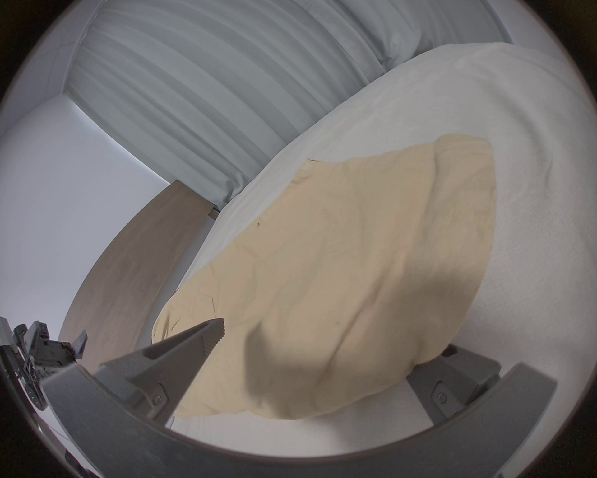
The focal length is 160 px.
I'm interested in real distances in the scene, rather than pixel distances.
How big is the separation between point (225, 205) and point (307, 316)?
129.4 centimetres

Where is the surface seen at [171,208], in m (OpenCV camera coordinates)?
(-0.896, -0.217, 0.950)

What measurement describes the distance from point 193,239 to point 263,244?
40.78 inches

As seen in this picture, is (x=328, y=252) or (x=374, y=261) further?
(x=328, y=252)

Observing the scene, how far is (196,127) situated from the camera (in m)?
0.808

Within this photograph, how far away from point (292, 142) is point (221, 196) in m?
0.663

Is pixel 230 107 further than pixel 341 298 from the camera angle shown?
Yes

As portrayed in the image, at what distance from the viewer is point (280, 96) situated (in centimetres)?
72.2

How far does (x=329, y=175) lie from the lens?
0.675 feet

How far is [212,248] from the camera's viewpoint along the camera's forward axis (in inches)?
22.75

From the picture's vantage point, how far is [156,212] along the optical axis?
0.856m

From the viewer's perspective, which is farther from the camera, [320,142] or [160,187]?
[160,187]

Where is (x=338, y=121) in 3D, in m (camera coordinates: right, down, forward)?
(0.129, -0.380, 0.441)

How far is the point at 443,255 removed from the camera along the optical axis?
0.061m

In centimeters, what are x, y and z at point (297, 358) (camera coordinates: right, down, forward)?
(0.0, 7.0, 8.2)

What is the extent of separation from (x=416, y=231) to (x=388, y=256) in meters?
0.022

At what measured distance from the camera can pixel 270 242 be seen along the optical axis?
7.84 inches

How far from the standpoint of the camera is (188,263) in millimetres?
896

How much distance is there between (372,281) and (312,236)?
0.077 meters

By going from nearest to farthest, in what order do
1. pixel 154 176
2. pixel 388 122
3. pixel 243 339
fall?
pixel 243 339, pixel 388 122, pixel 154 176

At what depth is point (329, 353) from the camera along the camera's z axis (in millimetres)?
73

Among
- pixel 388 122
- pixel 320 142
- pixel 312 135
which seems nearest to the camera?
pixel 388 122

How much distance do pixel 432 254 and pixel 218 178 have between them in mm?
1279
